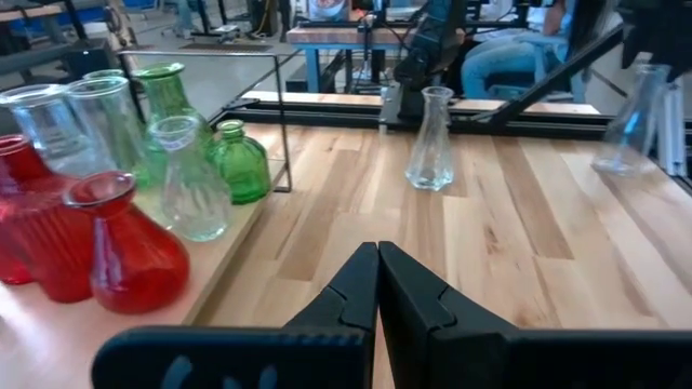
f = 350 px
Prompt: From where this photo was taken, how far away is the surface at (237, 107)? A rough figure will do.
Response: Roughly 28 inches from the viewpoint.

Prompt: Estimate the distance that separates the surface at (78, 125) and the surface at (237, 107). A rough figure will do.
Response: Just about 16 inches.

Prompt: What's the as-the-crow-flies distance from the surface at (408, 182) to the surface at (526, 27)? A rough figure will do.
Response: 61 inches

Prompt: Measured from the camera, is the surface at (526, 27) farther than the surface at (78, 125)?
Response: yep

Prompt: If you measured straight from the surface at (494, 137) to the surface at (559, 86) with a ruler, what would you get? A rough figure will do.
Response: That's roughly 5 inches.

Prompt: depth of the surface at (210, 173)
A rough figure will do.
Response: 13 inches.

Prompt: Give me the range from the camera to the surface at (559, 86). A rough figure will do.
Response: Close to 22 inches.

